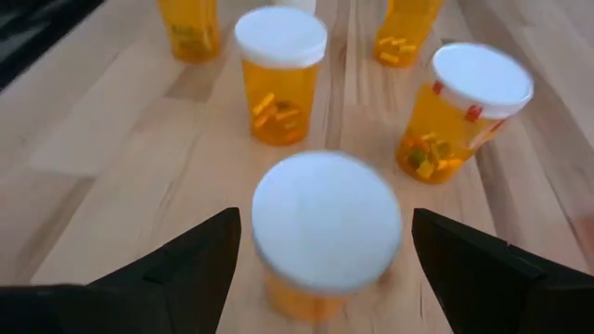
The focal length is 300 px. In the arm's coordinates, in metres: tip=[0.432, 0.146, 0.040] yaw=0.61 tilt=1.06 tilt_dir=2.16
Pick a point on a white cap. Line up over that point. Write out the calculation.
White cap: at (327, 222)
Going straight down, the gripper lands at: (331, 219)
Offset right in the image ≈ -0.004 m
Offset up in the image ≈ -0.012 m
Image right, in the arm's axes = (cos(yaw), sin(yaw)) = (cos(0.61), sin(0.61)) = (0.820, 0.573)
Image up, in the arm's axes = (-sin(yaw), cos(yaw)) = (-0.573, 0.820)
Move = offset right · image right + offset up · image up = -0.004 · (0.820, 0.573) + (-0.012) · (-0.573, 0.820) = (0.004, -0.012) m
Target = tip + move = (0.432, 0.146) + (0.004, -0.012) = (0.436, 0.134) m
Distance to move = √(0.004² + (-0.012)²) = 0.013 m
Already lined up (within 0.02 m)? 0.013 < 0.02, so yes
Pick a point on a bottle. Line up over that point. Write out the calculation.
Bottle: at (403, 32)
Going straight down, the gripper lands at: (331, 219)
Offset right in the image ≈ 0.066 m
Offset up in the image ≈ 0.170 m
Image right, in the arm's axes = (cos(yaw), sin(yaw)) = (cos(0.61), sin(0.61)) = (0.820, 0.573)
Image up, in the arm's axes = (-sin(yaw), cos(yaw)) = (-0.573, 0.820)
Move = offset right · image right + offset up · image up = 0.066 · (0.820, 0.573) + 0.170 · (-0.573, 0.820) = (-0.043, 0.177) m
Target = tip + move = (0.432, 0.146) + (-0.043, 0.177) = (0.389, 0.323) m
Distance to move = √((-0.043)² + 0.177²) = 0.182 m
Already lined up (within 0.02 m)? 0.182 ≥ 0.02, so no
